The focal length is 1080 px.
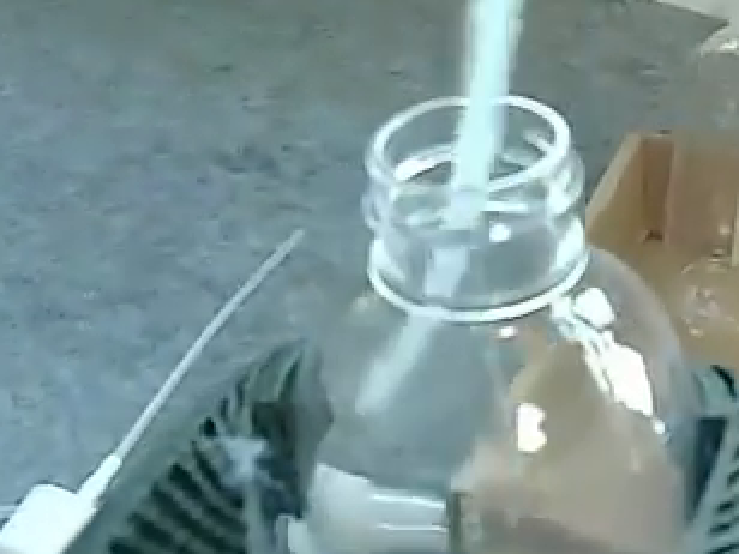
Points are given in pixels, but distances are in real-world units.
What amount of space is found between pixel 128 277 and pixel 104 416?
58 mm

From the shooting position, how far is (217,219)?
0.382 metres

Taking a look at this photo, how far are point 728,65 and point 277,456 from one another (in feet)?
0.664

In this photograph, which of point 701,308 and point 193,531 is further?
point 701,308

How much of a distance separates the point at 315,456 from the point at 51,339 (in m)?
0.250

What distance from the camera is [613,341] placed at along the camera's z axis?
0.329ft

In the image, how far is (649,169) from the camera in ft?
1.114

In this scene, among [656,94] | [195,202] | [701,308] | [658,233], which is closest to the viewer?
[701,308]

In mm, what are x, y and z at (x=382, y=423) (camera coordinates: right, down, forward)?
(1, 14, 104)

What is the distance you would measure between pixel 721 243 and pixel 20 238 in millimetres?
230

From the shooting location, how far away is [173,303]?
0.352 m

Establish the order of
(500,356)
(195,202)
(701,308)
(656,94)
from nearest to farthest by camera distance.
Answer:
(500,356), (701,308), (195,202), (656,94)

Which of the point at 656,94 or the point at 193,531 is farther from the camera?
the point at 656,94

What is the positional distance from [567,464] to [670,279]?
0.251 metres

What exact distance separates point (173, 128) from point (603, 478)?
34.9cm

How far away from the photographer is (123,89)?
45.2cm

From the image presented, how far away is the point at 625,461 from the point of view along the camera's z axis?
0.102 m

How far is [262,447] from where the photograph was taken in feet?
0.354

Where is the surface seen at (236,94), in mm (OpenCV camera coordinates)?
(-53, -74, 445)

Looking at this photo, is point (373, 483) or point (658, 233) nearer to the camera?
point (373, 483)

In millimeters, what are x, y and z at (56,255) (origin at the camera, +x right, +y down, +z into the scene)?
(-101, -8, 374)

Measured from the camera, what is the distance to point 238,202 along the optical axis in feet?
1.274

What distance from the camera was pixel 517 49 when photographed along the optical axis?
46.2 centimetres
